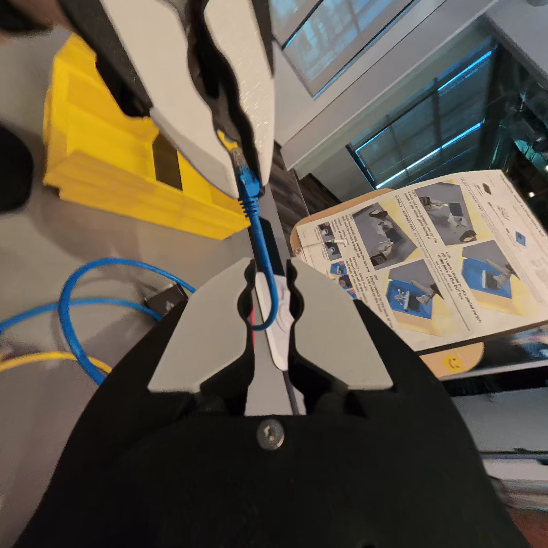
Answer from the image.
Where along the depth axis is the yellow bin at [104, 166], counting from the camera (centimeters)? Return JSON.
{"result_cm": 26.0}
Give the range difference of the surface at [407, 10] relative to the plug at [246, 177]. Answer in centimeters. Return JSON.
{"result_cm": 221.5}
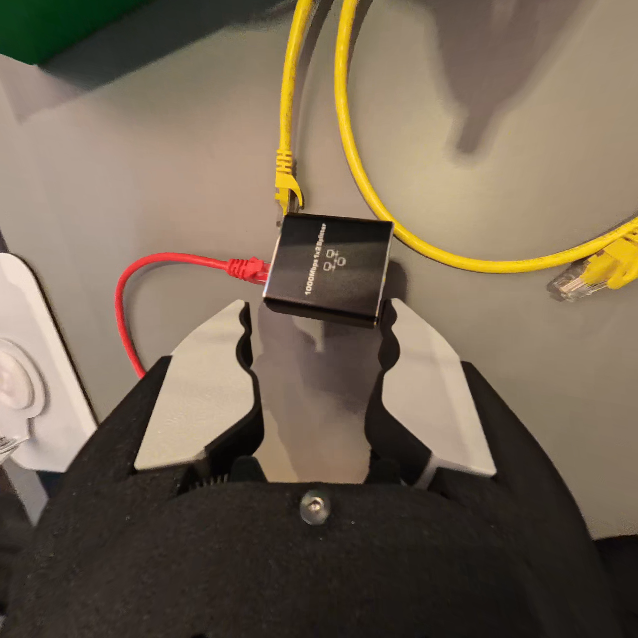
Where along the depth axis is the grey table at [138, 189], counting from the camera (centimeters)? Return JSON.
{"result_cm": 18.1}
Give the range difference of the surface at [345, 76] relative to the surface at [546, 495]. Answer in centimeters. Return JSON.
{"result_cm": 7.1}
